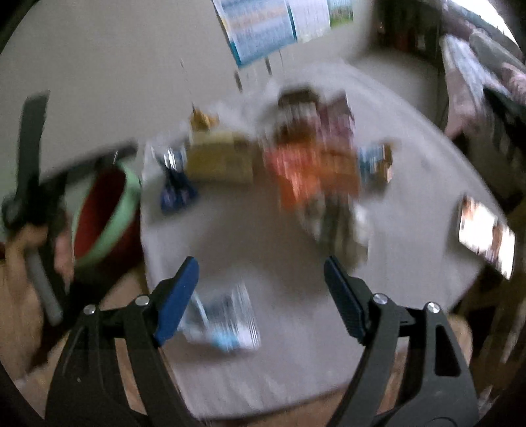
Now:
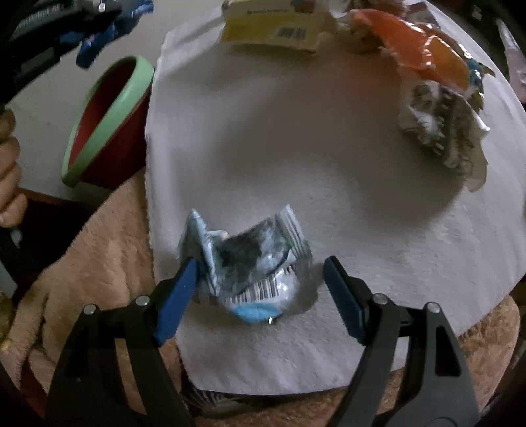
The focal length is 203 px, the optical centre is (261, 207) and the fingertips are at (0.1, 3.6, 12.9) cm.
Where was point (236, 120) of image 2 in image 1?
[201, 235]
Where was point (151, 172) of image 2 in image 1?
[149, 270]
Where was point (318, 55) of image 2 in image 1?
[252, 185]
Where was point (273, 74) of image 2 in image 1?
[224, 199]
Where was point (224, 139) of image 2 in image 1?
[194, 248]
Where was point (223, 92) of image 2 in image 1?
[192, 212]
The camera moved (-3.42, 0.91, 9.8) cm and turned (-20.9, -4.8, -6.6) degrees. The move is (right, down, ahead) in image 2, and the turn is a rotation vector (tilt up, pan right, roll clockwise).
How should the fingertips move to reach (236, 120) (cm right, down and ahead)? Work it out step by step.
Same point in image 1: (201, 235)
Lens distortion: too large to triangulate
Depth by eye ≈ 15.9 cm
Right of the camera ≈ -2.1 cm
Down from the camera ≈ -7.3 cm
From the fingertips = (right, down, depth) - fingertips = (-2.1, -7.3, 15.9) - (0.1, 3.6, 12.9) = (-2.2, -10.9, 3.0) cm
Is that point where the fingertips would close? no
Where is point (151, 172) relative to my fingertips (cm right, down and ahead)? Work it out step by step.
Same point in image 1: (149, 270)
Lens distortion: too large to triangulate
Depth by eye ≈ 17.2 cm
Right of the camera ≈ -10.6 cm
Down from the camera ≈ -3.3 cm
From the fingertips = (right, down, depth) - fingertips = (-10.6, -3.3, 17.2) - (0.1, 3.6, 12.9) = (-10.7, -6.9, 4.3) cm
Is that point where the fingertips would close? no
